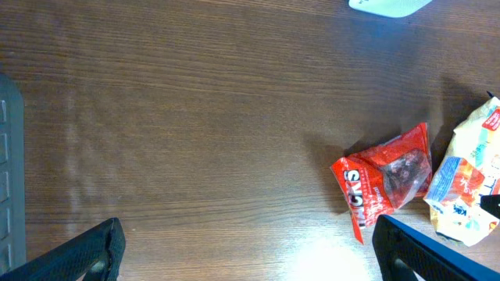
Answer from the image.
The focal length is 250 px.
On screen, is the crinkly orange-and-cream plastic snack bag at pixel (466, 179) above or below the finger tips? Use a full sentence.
The crinkly orange-and-cream plastic snack bag at pixel (466, 179) appears above the finger tips in the image.

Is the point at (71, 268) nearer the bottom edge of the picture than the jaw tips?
Yes.

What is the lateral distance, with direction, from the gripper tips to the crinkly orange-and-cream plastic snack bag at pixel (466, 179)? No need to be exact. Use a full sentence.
Relative to the jaws, the side-to-side position of the crinkly orange-and-cream plastic snack bag at pixel (466, 179) is 28cm to the right.

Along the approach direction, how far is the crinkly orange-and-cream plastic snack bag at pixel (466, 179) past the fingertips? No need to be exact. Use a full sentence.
Ignoring sideways offset, the crinkly orange-and-cream plastic snack bag at pixel (466, 179) is ahead of the fingertips along the gripper's pointing direction by 20cm.

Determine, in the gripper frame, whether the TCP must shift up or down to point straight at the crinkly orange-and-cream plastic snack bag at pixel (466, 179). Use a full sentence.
In the gripper frame, the vertical direction toward the crinkly orange-and-cream plastic snack bag at pixel (466, 179) is down.

